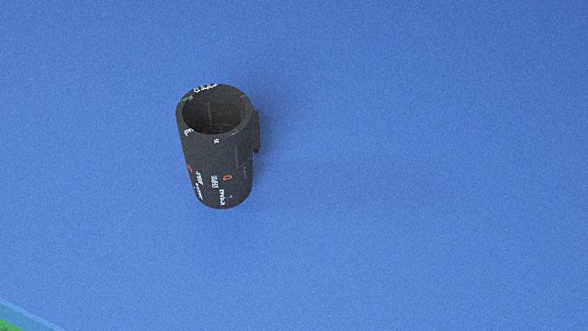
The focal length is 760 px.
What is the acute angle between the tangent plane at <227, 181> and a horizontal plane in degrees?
87

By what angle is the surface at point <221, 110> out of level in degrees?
89

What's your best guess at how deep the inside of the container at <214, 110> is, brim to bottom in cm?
7

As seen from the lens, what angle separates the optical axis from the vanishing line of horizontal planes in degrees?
51

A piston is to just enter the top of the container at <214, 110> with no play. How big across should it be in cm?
4

